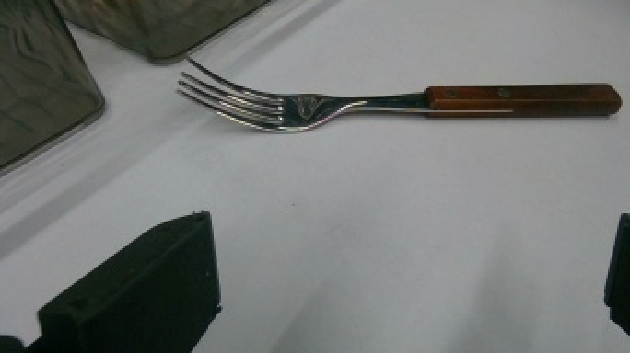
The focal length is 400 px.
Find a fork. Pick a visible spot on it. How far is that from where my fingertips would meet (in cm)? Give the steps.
Where the fingertips would meet: at (409, 226), depth: about 11.4 cm
Fork: at (277, 113), depth: about 17.4 cm
Forward = object depth - fingertip depth = 17.4 - 11.4 = 6.0 cm
Right of the fingertips: about -5.2 cm
Down from the fingertips: about -4.6 cm
Distance = sqrt(forward^2 + right^2 + down^2) = sqrt(6.0^2 + (-5.2)^2 + (-4.6)^2) = 9.2 cm
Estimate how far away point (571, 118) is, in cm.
20.0
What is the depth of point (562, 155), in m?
0.183
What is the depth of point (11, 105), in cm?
13.8
